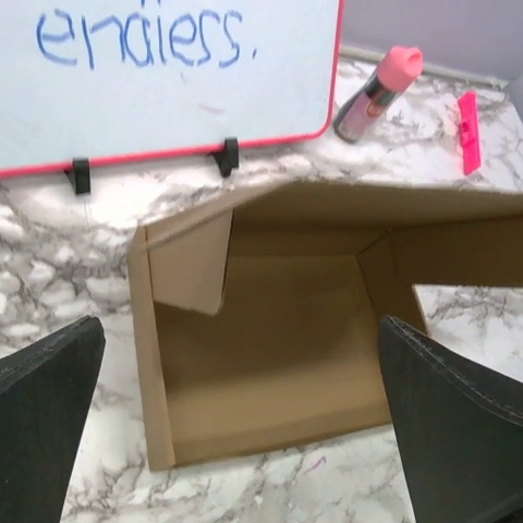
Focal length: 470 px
With respect to the whiteboard seen at (11,86), the cardboard seen at (271,272) is positioned to the right in the frame.
The way the cardboard seen at (271,272) must go, vertically in the frame, to land at the whiteboard seen at (11,86) is up.
